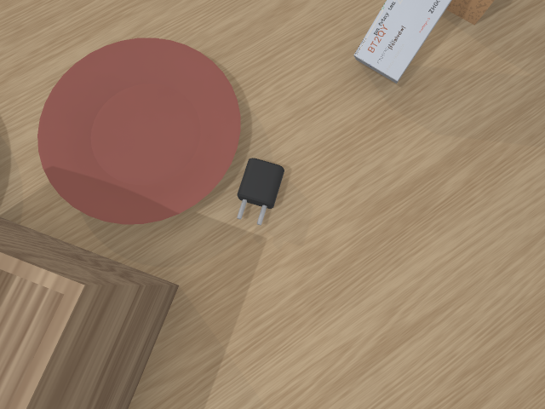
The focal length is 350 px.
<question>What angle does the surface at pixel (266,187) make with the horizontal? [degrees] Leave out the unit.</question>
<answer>1</answer>
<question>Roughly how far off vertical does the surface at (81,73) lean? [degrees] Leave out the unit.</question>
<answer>66</answer>
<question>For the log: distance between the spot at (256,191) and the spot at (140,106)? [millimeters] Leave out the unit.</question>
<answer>151</answer>
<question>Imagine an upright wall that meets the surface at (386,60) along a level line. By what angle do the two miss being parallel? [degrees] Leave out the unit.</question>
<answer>57</answer>
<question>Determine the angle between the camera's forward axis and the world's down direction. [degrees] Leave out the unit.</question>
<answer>13</answer>
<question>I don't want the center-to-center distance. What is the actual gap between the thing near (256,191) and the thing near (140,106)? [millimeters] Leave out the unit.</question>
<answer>13</answer>
